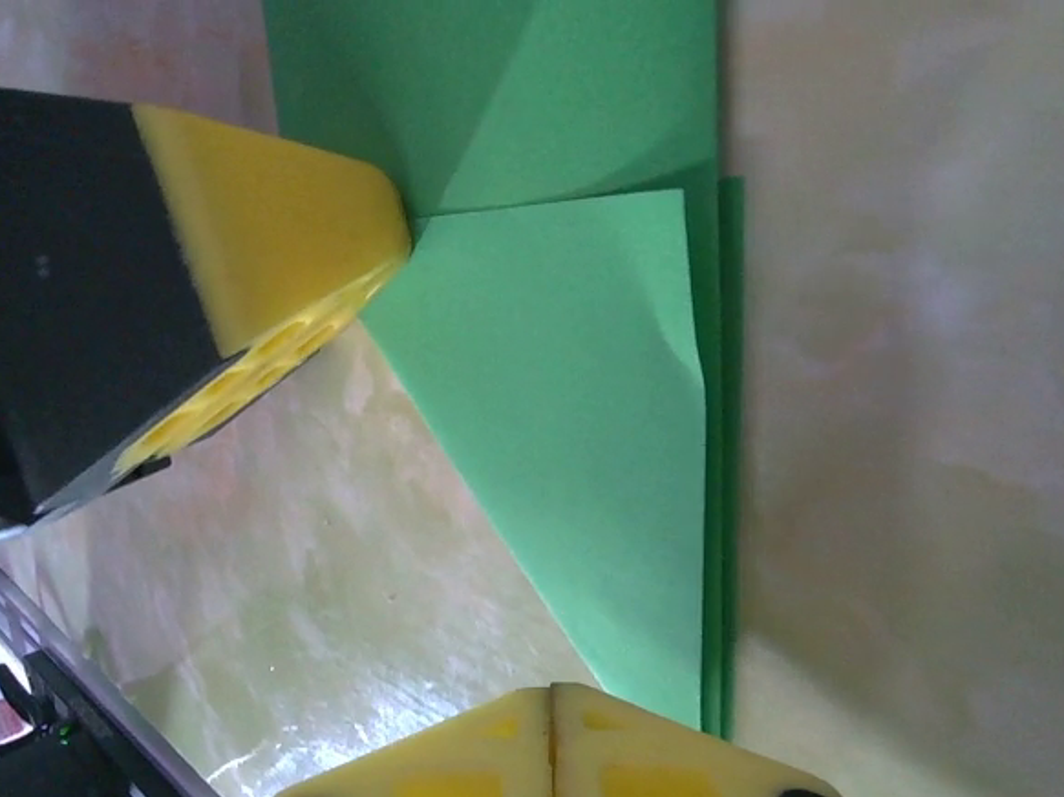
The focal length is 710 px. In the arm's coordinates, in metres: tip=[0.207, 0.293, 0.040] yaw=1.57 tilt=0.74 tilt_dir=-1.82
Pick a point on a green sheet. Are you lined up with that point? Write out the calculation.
Green sheet: pixel (514, 101)
Going straight down, the gripper lands at: (663, 634)
Offset right in the image ~ -0.026 m
Offset up in the image ~ 0.080 m
Image right, in the arm's axes = (cos(yaw), sin(yaw)) = (cos(1.57), sin(1.57)) = (0.001, 1.000)
Image up, in the arm's axes = (-sin(yaw), cos(yaw)) = (-1.000, 0.001)
Move = offset right * image right + offset up * image up = -0.026 * (0.001, 1.000) + 0.080 * (-1.000, 0.001) = (-0.080, -0.026) m
Goal = tip + move = (0.207, 0.293) + (-0.080, -0.026) = (0.127, 0.267) m
Distance to move = sqrt((-0.080)**2 + (-0.026)**2) = 0.084 m
Lined up (within 0.02 m)? 0.084 >= 0.02, so no
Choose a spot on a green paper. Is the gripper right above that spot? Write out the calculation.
Green paper: pixel (534, 328)
Going straight down, the gripper lands at: (663, 634)
Offset right in the image ~ -0.024 m
Offset up in the image ~ 0.047 m
Image right, in the arm's axes = (cos(yaw), sin(yaw)) = (cos(1.57), sin(1.57)) = (0.001, 1.000)
Image up, in the arm's axes = (-sin(yaw), cos(yaw)) = (-1.000, 0.001)
Move = offset right * image right + offset up * image up = -0.024 * (0.001, 1.000) + 0.047 * (-1.000, 0.001) = (-0.047, -0.024) m
Goal = tip + move = (0.207, 0.293) + (-0.047, -0.024) = (0.160, 0.269) m
Distance to move = sqrt((-0.047)**2 + (-0.024)**2) = 0.053 m
Lined up (within 0.02 m)? 0.053 >= 0.02, so no
